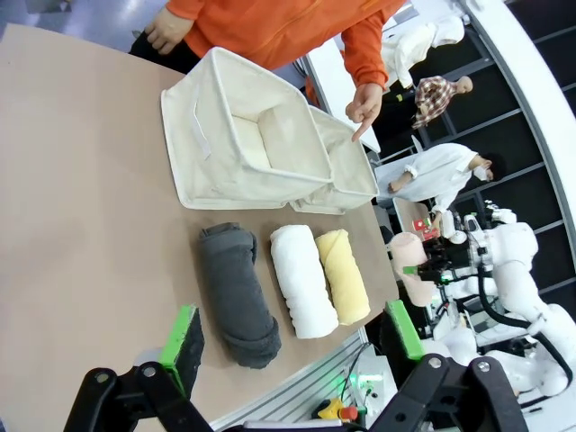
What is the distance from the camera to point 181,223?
1.520 feet

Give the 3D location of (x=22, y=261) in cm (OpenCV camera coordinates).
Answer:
(-27.6, 4.2, 25.9)

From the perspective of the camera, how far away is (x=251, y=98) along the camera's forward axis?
2.004 ft

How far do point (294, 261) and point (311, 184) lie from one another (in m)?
0.141

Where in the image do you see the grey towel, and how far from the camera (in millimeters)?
[236, 292], 426 millimeters

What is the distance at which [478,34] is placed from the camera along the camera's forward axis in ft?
10.838

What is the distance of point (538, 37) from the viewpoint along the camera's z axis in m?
2.764

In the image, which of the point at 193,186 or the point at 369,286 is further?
the point at 369,286

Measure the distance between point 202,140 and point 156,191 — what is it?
0.322 feet

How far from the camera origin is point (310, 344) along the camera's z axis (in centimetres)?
61.0

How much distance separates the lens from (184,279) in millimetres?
433

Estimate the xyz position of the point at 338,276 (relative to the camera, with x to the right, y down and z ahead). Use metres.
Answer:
(0.117, 0.124, 0.715)

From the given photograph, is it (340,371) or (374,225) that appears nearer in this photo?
(340,371)

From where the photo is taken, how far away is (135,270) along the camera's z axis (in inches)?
14.79

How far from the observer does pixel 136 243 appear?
1.280 ft

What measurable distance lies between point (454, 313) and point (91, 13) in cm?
314.4

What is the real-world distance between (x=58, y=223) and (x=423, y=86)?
126.42 inches
